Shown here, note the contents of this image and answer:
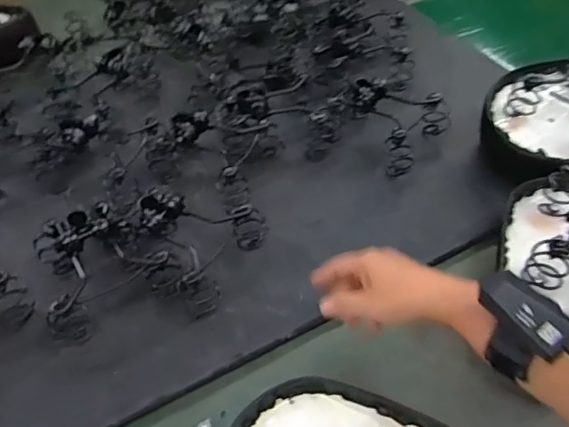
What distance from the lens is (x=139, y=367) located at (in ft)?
2.027

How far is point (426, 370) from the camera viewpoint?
62.1 cm

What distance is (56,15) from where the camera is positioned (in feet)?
3.767

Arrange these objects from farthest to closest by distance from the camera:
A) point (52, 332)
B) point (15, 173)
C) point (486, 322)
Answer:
point (15, 173) > point (52, 332) > point (486, 322)

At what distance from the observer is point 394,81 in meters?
0.969

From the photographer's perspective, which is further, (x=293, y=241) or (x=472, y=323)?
(x=293, y=241)

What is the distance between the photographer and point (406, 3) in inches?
45.36

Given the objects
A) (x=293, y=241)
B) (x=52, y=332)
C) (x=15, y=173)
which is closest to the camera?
(x=52, y=332)

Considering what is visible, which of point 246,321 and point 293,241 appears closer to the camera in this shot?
point 246,321

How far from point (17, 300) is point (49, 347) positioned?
6.4 cm

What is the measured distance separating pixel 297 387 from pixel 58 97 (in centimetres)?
63.6

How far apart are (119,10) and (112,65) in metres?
0.324

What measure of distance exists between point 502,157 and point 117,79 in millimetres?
619

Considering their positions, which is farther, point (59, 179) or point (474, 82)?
point (474, 82)

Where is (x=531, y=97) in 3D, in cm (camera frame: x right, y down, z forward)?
(35.5, -16.5, 76.2)

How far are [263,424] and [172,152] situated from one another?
0.435 m

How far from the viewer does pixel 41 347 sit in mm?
626

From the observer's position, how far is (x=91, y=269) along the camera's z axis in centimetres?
68.0

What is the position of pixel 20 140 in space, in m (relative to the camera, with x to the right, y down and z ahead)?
(-0.388, -0.106, 0.853)

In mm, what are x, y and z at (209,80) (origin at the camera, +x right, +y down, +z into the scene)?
(-117, -212, 903)

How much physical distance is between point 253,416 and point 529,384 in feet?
0.831

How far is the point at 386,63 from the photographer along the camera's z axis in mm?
975

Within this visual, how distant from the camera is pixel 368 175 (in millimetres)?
819
